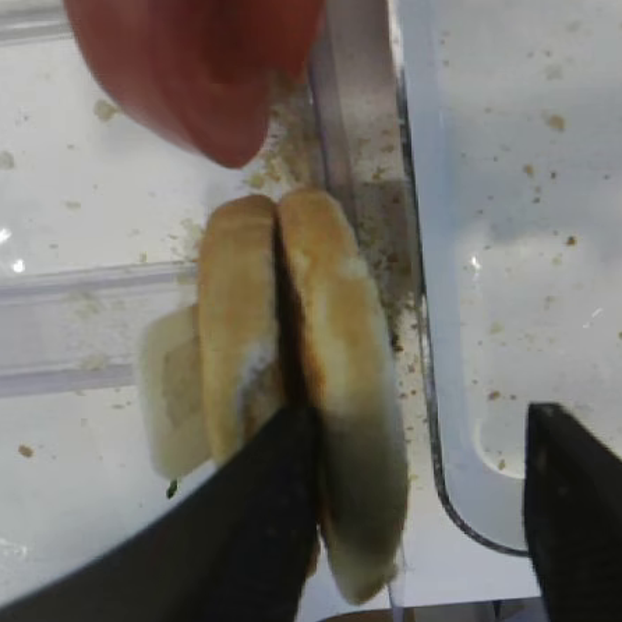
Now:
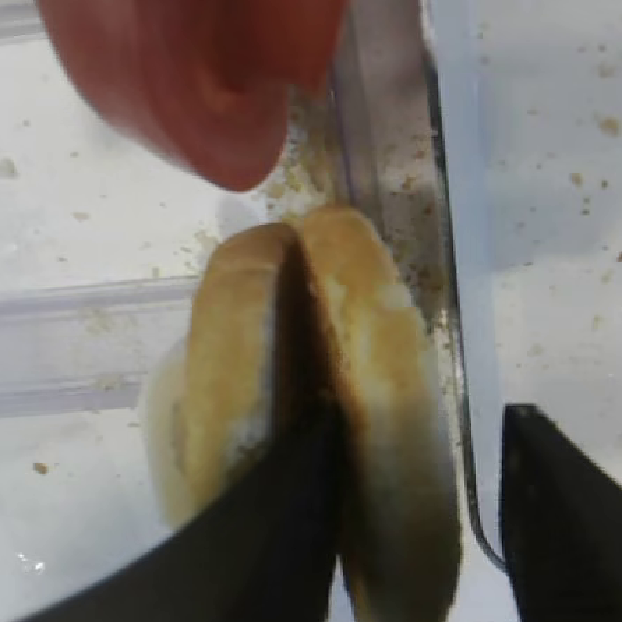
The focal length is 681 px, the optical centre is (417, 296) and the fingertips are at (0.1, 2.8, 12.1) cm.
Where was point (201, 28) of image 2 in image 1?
[200, 22]
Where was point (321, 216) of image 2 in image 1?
[294, 198]
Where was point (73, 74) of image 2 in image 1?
[90, 59]
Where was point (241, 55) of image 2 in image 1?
[233, 47]
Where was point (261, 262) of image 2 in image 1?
[259, 219]
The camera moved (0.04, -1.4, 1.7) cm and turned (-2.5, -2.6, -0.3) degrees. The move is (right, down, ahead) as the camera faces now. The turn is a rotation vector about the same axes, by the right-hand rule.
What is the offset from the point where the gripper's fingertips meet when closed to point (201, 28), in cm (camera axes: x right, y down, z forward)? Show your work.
Same point in image 1: (200, 22)
Lens distortion: small
With the camera's turn undone = (200, 22) rotated by (2.5, 2.6, 0.3) degrees = (231, -10)
Disparity in y = -10 − 28 = -38 px
Pixels from centre = -10 − 296 = -306 px
Depth = (focal length × move down − pixels from centre × move ahead) ÷ disparity = (681 × (-1.4) − (-306) × 1.7) ÷ (-38) = (-953.4 − (-520.2)) ÷ (-38) = -433.2 ÷ (-38) = 11.4 cm
Right of the camera = (x − centre x) × depth ÷ focal length = (201 − 417) × 11.4 ÷ 681 = -3.6 cm
Down from the camera = (y − centre y) × depth ÷ focal length = (28 − 296) × 11.4 ÷ 681 = -4.5 cm
From the fingertips = (right, down, depth) − fingertips = (-3.6, -4.5, 11.4) − (0.1, 2.8, 12.1) = (-3.7, -7.3, -0.7) cm
Between the fingers? no
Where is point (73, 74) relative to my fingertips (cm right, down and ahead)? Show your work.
Same point in image 1: (90, 59)
Lens distortion: small
With the camera's turn undone = (90, 59) rotated by (2.5, 2.6, 0.3) degrees = (124, 29)
Disparity in x = 124 − 73 = 51 px
Pixels from centre = 124 − 417 = -293 px
Depth = (focal length × move right − pixels from centre × move ahead) ÷ disparity = (681 × 0.04 − (-293) × 1.7) ÷ 51 = (27.24 − (-498.1)) ÷ 51 = 525.34 ÷ 51 = 10.3 cm
Right of the camera = (x − centre x) × depth ÷ focal length = (73 − 417) × 10.3 ÷ 681 = -5.2 cm
Down from the camera = (y − centre y) × depth ÷ focal length = (74 − 296) × 10.3 ÷ 681 = -3.4 cm
From the fingertips = (right, down, depth) − fingertips = (-5.2, -3.4, 10.3) − (0.1, 2.8, 12.1) = (-5.3, -6.2, -1.8) cm
Between the fingers? no
